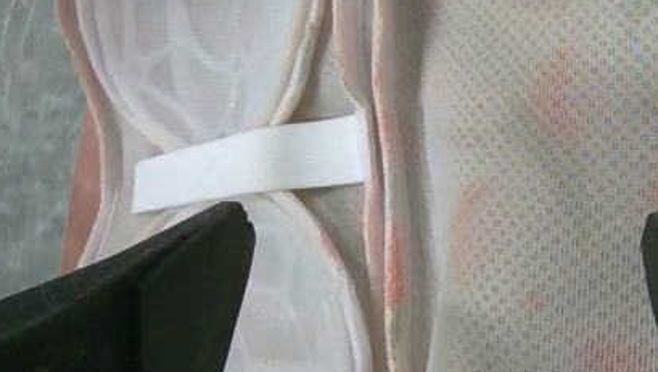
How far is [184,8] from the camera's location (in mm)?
313

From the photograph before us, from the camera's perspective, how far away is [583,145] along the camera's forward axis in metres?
0.179

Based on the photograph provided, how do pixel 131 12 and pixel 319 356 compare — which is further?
pixel 131 12

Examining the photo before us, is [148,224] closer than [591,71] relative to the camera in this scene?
No

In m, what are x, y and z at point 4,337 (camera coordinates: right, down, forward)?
(-0.035, 0.017, 0.088)

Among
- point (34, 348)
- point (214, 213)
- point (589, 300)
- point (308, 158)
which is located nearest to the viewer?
point (34, 348)

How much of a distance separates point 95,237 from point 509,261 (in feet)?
0.733

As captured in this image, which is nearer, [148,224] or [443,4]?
[443,4]

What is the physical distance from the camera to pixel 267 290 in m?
0.279

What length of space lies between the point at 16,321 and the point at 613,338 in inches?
4.94

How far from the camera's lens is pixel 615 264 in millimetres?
163

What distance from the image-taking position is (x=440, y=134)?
21.3 cm

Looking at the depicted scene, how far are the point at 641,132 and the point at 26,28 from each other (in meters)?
0.391

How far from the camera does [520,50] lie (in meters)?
0.196

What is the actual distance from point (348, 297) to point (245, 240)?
8.0 cm

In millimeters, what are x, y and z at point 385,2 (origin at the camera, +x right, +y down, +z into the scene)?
(18, -59, 224)

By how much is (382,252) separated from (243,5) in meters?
0.126

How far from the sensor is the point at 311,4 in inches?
9.08

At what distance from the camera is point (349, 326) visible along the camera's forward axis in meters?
0.225

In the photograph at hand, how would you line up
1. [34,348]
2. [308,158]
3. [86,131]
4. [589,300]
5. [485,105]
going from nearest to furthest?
1. [34,348]
2. [589,300]
3. [485,105]
4. [308,158]
5. [86,131]

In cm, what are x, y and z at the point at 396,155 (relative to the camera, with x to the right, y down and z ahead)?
(2.2, -1.0, 22.2)

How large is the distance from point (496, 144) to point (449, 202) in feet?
0.070

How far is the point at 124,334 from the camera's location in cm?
10.5
